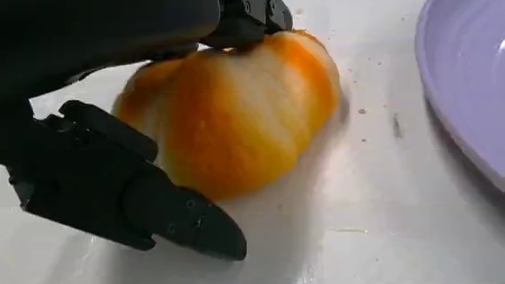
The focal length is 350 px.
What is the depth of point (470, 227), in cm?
11.7
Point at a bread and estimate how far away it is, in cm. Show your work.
Position in the image: (239, 117)
Opposite edges: (213, 50), (254, 191)
Apparent span = √((254 − 213)² + (191 − 50)²) = 147 px
True span ≈ 5.8 cm
Depth = focal length × true span ÷ apparent span = 350 × 5.8 ÷ 147 = 13.8 cm
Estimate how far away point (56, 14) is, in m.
0.061
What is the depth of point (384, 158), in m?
0.144
